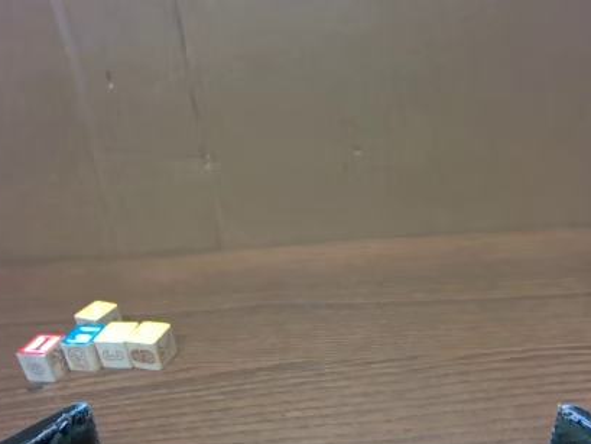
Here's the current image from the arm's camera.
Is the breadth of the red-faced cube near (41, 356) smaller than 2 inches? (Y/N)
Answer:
Y
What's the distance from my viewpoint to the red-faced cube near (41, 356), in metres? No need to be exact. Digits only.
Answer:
0.40
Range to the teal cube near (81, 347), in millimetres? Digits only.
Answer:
413
